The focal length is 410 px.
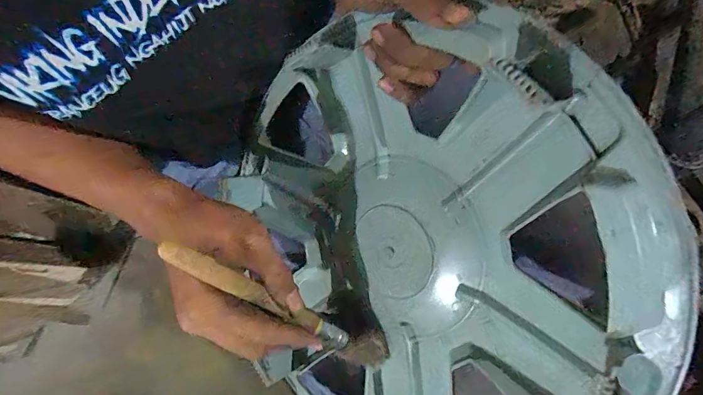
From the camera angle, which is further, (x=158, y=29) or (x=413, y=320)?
(x=413, y=320)

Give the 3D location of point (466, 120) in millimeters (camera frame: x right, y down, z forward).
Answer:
(73, -49, 258)

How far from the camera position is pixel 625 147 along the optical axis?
198 millimetres

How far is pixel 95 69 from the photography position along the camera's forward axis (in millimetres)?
261

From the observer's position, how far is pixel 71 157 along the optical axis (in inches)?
12.69

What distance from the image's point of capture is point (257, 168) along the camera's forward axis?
1.315 feet

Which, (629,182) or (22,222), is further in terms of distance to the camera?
(22,222)

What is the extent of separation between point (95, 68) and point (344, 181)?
0.194 metres

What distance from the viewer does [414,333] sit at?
32.1 centimetres

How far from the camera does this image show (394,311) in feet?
1.069

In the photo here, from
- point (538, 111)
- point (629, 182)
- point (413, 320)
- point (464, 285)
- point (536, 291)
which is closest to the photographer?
point (629, 182)

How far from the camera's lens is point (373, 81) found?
1.019 ft

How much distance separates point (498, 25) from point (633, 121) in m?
0.089

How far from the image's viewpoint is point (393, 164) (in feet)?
1.032

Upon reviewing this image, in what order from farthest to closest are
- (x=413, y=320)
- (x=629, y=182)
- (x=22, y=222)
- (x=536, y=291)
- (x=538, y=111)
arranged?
(x=22, y=222) > (x=413, y=320) > (x=536, y=291) > (x=538, y=111) > (x=629, y=182)

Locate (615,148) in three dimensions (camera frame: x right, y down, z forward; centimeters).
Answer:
(13.1, -2.4, 20.1)

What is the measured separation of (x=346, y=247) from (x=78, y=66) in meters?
0.230

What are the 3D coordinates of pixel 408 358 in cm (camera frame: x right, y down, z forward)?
(4.6, 12.9, 32.6)

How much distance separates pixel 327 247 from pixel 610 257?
0.752 ft

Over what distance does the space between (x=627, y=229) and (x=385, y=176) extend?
6.41 inches

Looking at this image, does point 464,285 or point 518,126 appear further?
point 464,285

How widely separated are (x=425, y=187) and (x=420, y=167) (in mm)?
16

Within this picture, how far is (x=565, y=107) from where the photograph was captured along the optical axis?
0.712 feet
